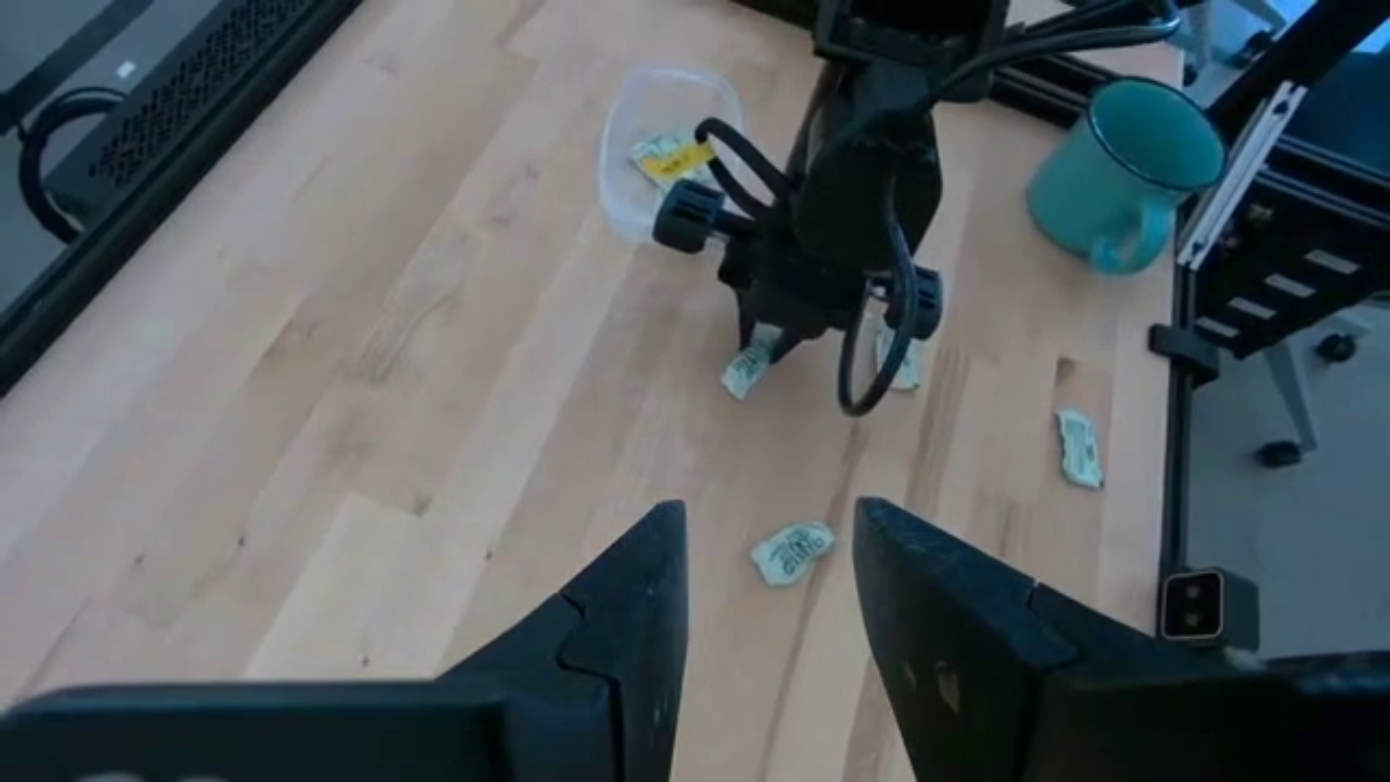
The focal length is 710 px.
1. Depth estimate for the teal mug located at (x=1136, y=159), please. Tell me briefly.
Measured from the camera, the teal mug located at (x=1136, y=159) is 0.548 meters away.
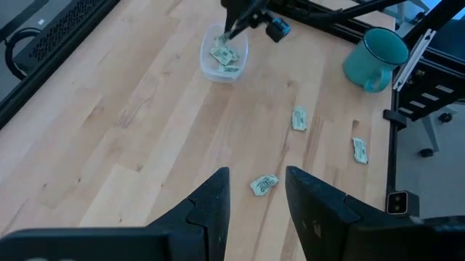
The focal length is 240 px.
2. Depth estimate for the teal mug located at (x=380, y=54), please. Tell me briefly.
Measured from the camera, the teal mug located at (x=380, y=54) is 0.548 meters away.
